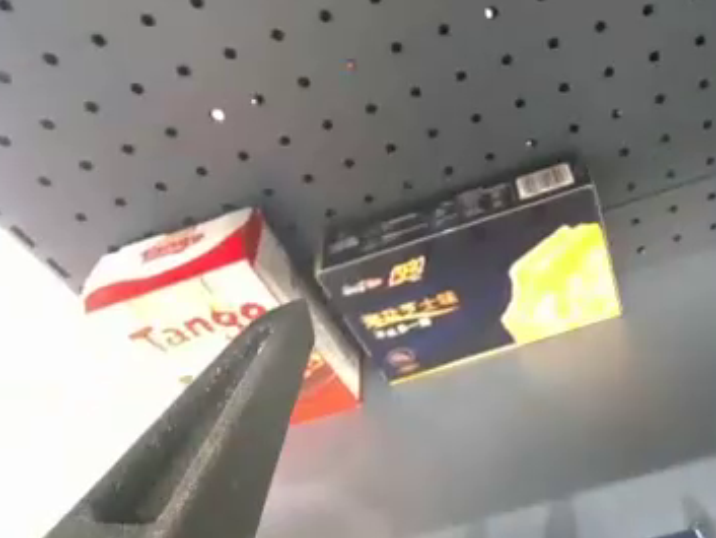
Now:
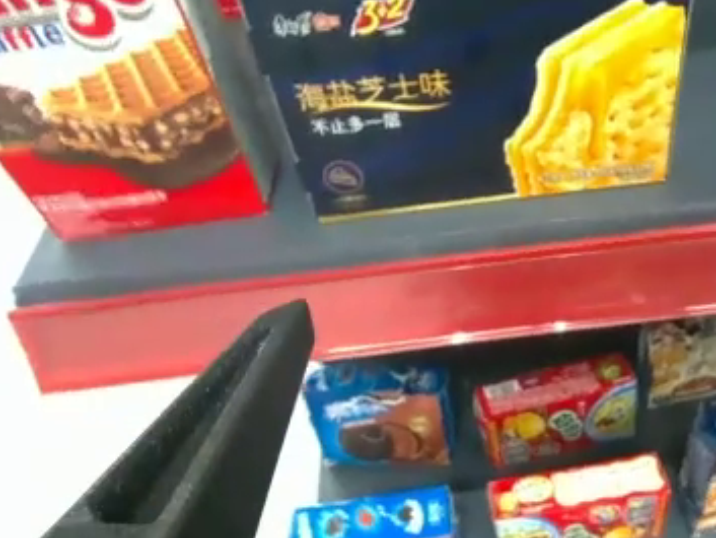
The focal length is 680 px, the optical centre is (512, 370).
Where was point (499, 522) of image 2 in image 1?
out of view
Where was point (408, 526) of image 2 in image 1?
out of view
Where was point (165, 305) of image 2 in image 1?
out of view
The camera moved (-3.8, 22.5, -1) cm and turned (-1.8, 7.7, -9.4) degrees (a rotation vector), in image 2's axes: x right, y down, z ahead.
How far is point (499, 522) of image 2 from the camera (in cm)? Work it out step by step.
Same point in image 1: out of view, so can't triangulate
Depth ≈ 58.1 cm
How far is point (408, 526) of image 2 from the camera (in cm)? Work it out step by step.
Same point in image 1: out of view, so can't triangulate
Depth ≈ 56.9 cm
